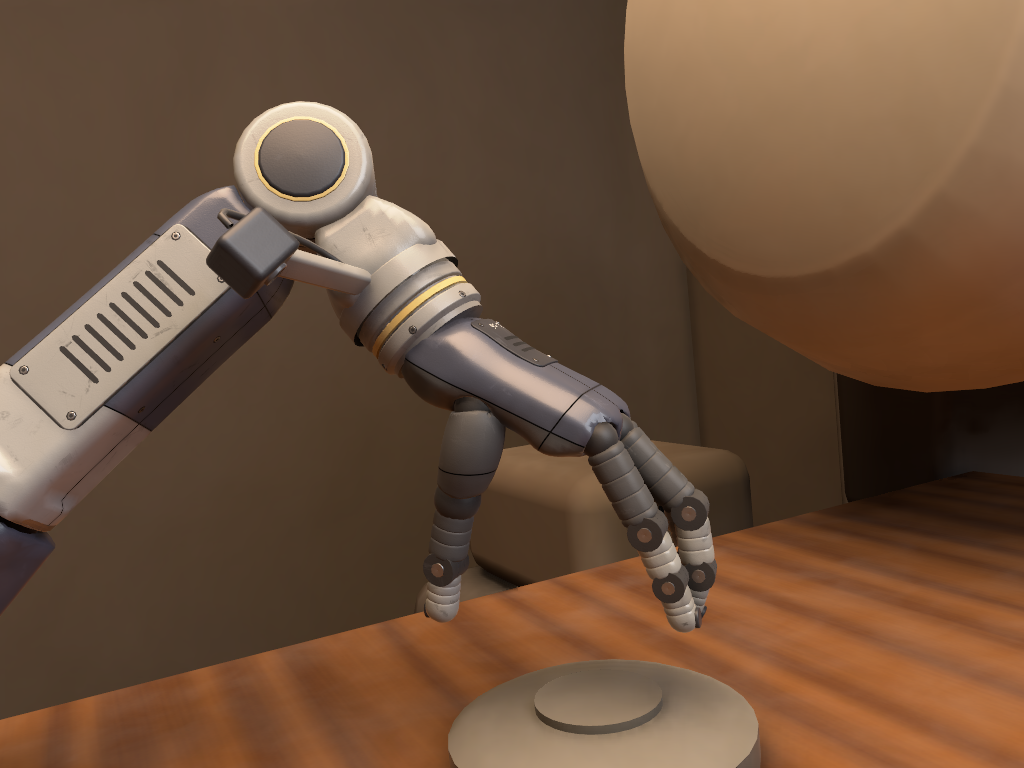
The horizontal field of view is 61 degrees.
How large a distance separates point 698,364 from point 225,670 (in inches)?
84.87

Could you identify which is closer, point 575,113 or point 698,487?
point 698,487

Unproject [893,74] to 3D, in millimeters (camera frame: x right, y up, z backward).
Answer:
(230, 186, -521)

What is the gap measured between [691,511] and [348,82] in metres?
1.935

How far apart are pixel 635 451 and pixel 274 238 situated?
180mm

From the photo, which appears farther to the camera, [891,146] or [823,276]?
[823,276]

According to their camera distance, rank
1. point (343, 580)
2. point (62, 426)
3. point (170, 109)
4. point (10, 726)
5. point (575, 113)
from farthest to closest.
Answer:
point (575, 113) → point (343, 580) → point (170, 109) → point (10, 726) → point (62, 426)

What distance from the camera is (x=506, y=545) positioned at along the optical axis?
1.155m

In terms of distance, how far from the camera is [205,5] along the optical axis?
6.356ft

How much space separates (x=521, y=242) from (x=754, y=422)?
2.654ft

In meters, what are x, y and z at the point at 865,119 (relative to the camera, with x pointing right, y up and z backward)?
(0.221, 0.166, -0.543)

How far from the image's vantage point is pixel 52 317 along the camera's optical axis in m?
1.811

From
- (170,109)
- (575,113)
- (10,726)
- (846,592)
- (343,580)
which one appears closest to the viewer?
(10,726)

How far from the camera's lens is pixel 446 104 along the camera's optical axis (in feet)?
7.244

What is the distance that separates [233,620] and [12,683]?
1.467ft

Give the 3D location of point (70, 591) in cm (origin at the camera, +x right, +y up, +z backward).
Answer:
(-93.6, -44.0, -183.6)

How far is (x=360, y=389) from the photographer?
211.9 cm

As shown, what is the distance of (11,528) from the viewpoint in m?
0.375

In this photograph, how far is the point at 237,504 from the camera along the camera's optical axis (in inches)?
78.36

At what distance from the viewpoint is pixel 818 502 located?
2.216 m

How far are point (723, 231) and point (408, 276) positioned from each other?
1.147 feet

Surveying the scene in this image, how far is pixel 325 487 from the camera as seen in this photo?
6.836ft

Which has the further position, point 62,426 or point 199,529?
point 199,529
